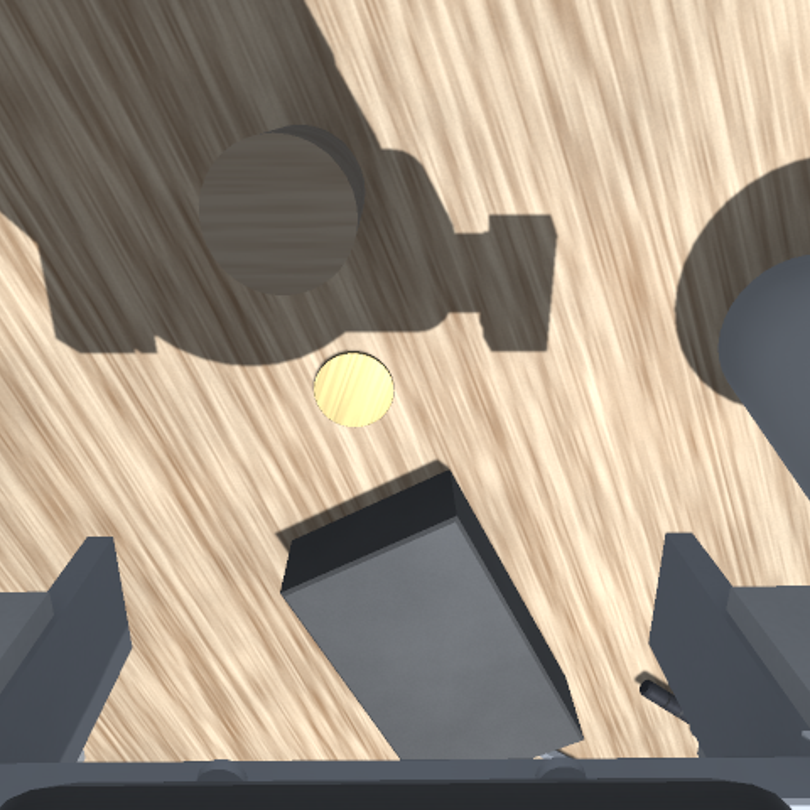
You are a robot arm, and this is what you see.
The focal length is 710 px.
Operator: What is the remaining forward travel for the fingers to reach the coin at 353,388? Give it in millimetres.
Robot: 104
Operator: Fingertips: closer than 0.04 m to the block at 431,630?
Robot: no
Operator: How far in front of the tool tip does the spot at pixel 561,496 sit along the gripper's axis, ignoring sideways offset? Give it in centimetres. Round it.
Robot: 11
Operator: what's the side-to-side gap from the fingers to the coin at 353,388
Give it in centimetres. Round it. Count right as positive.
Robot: -1
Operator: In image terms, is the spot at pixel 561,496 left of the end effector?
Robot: no
